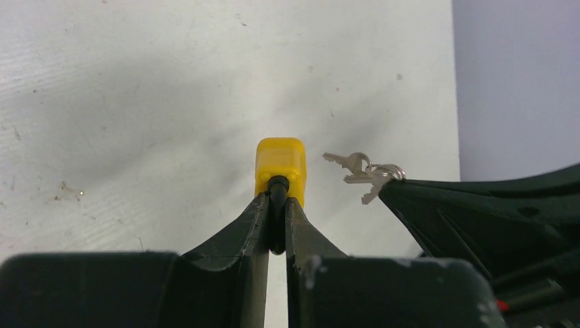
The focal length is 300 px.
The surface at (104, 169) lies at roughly 20.3 centimetres from the camera.
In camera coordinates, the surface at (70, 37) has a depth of 18.0 centimetres.
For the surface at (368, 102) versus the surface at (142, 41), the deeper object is the surface at (368, 102).
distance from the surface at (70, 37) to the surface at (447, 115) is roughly 55.0 centimetres
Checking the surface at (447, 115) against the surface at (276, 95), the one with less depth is the surface at (276, 95).
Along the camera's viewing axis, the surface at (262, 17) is 26.3 centimetres out.
